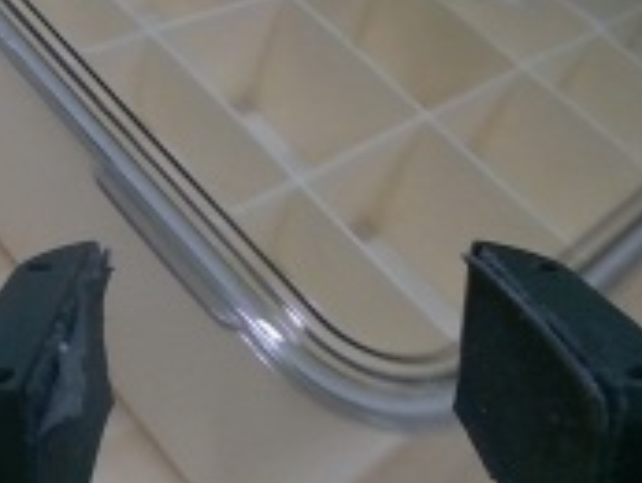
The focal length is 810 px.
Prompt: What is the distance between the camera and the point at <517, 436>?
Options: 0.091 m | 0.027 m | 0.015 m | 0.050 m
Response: 0.091 m

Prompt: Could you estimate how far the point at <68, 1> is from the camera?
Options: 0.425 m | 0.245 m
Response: 0.245 m

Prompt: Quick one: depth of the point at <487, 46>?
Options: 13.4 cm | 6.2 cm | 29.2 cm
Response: 29.2 cm

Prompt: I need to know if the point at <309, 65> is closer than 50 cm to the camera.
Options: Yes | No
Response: Yes

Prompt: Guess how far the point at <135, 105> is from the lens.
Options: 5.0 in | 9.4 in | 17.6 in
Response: 9.4 in

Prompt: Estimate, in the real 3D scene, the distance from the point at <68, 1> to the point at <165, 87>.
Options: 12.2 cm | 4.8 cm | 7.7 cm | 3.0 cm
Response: 4.8 cm

